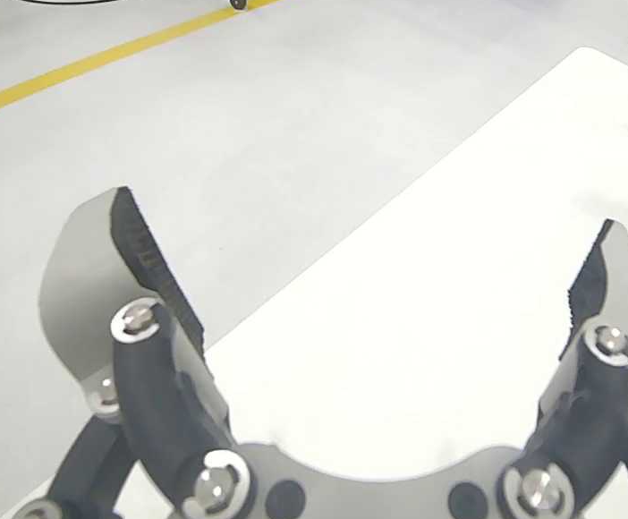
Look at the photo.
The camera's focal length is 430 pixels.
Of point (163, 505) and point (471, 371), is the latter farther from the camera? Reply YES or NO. YES
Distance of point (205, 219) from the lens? 123.2 cm
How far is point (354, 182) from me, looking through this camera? 130.2 cm
